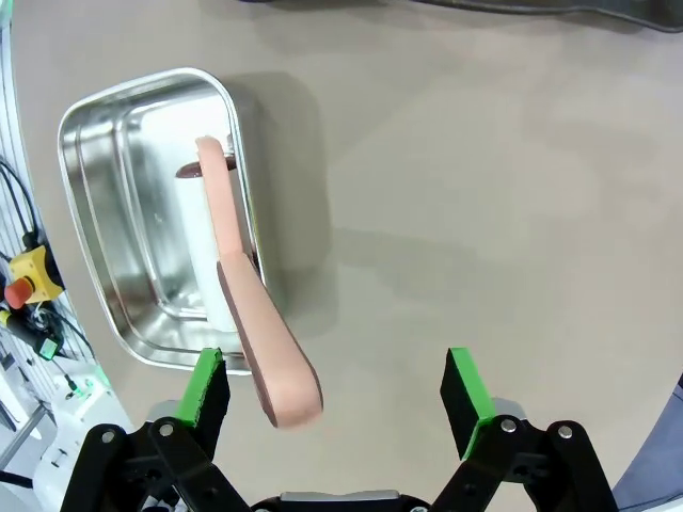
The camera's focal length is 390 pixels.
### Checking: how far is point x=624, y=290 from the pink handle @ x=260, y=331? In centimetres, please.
25.4

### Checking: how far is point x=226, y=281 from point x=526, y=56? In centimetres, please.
19.9

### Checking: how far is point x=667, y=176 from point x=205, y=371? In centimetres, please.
28.9

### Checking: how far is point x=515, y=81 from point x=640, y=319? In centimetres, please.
20.6

